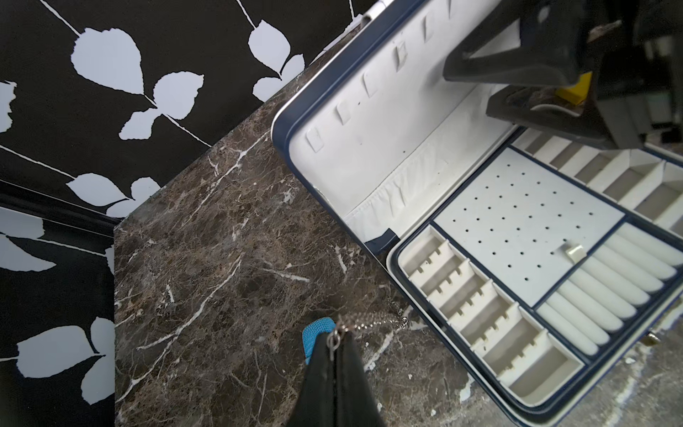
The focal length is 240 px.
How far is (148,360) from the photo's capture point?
1.267ft

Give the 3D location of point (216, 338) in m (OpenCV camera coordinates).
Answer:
(-0.178, 0.184, 0.358)

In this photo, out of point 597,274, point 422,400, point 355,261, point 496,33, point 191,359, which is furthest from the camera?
point 191,359

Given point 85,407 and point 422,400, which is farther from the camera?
point 85,407

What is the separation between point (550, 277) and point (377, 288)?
0.557ft

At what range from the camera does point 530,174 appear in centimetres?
22.6

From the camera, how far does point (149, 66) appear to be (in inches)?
16.59

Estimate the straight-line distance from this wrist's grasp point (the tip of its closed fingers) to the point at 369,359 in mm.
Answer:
220

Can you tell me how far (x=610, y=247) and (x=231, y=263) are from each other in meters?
0.448

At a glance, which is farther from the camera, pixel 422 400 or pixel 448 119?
pixel 422 400

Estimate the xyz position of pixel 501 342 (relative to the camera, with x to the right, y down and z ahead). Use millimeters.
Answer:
(135, 104, 196)

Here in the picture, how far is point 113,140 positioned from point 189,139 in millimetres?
130

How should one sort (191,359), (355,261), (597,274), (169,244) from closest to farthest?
(597,274), (355,261), (191,359), (169,244)

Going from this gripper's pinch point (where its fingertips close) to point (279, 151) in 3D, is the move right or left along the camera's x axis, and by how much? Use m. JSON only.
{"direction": "left", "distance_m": 0.036}

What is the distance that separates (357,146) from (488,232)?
145 millimetres

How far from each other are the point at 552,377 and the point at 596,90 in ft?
0.602

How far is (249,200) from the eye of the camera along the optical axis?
0.440m

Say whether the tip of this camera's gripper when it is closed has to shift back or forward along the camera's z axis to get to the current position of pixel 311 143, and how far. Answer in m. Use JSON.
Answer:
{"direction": "forward", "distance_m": 0.065}

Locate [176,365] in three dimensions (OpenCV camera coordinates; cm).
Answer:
(-24.2, 22.6, 36.4)

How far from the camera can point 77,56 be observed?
0.369 metres

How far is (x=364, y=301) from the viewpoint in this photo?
30.4cm

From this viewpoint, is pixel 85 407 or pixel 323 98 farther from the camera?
pixel 85 407

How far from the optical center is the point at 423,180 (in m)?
0.254

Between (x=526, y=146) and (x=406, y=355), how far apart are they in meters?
0.241

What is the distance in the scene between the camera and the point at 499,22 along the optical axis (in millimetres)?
138

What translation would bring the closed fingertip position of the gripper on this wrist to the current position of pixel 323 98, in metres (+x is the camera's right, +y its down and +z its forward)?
(-0.008, -0.114, 0.054)

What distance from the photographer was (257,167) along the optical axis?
0.465m
